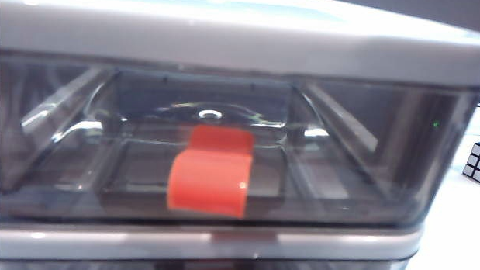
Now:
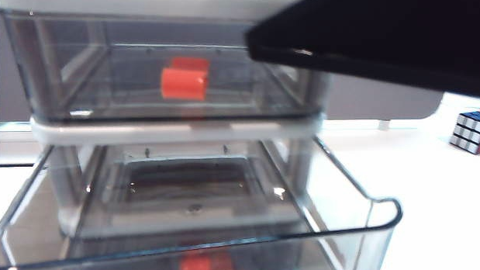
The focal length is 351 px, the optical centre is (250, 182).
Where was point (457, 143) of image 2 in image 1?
[471, 174]
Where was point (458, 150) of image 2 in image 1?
[472, 183]
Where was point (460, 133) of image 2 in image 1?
[475, 164]
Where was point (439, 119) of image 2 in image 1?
hidden
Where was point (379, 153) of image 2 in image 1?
hidden
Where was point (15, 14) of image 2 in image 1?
out of view
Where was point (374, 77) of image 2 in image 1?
moved
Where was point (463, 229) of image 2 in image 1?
out of view
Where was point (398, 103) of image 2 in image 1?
hidden
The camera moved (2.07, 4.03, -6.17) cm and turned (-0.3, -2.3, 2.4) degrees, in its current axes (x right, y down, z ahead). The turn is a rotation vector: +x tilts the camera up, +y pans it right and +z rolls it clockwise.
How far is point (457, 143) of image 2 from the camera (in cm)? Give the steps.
In image 1: (471, 174)
Lens distortion: small
Without the rotation = (471, 174) rotated by (0.3, 2.3, -2.4) degrees = (491, 162)
Parallax in x = 491 - 457 = 34 px
Pixels from centre = 491 - 250 = 241 px
Depth = (focal length * move right - pixels from centre * move ahead) / parallax = (351 * 2.07 - 241 * (-6.17)) / 34 = (726.57 - (-1486.97)) / 34 = 2213.54 / 34 = 65.1 cm
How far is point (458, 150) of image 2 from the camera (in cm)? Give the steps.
In image 1: (472, 183)
Lens distortion: small
Without the rotation = (472, 183) rotated by (0.3, 2.3, -2.4) degrees = (492, 171)
Parallax in x = 492 - 458 = 34 px
Pixels from centre = 492 - 250 = 242 px
Depth = (focal length * move right - pixels from centre * move ahead) / parallax = (351 * 2.07 - 242 * (-6.17)) / 34 = (726.57 - (-1493.14)) / 34 = 2219.71 / 34 = 65.3 cm
